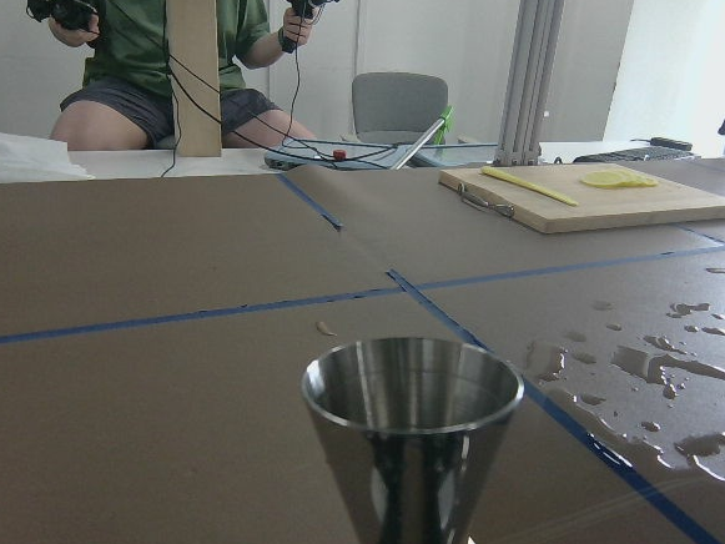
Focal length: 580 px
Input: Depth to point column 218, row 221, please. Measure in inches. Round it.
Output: About 24 inches.
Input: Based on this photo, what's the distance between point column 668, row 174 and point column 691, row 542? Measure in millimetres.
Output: About 853 millimetres.
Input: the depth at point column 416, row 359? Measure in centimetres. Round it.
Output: About 17 centimetres.
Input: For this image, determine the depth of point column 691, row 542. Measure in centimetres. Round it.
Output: About 24 centimetres.
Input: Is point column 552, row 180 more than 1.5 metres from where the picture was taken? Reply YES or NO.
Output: NO.
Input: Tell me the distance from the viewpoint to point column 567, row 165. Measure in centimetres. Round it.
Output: About 88 centimetres.
